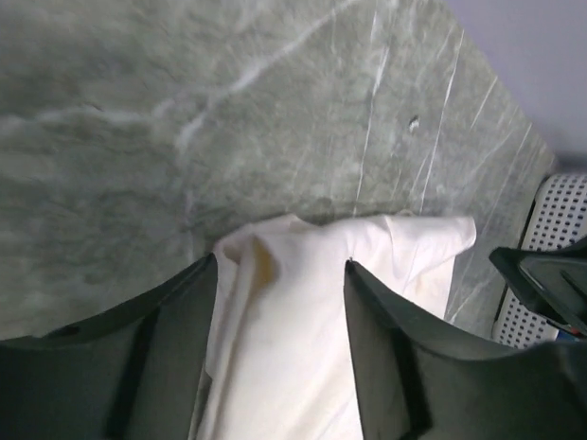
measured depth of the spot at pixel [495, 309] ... 597 mm.
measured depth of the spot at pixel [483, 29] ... 302 mm.
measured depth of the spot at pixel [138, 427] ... 78 mm.
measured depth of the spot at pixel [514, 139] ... 448 mm.
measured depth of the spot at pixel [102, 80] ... 141 mm.
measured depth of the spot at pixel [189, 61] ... 161 mm.
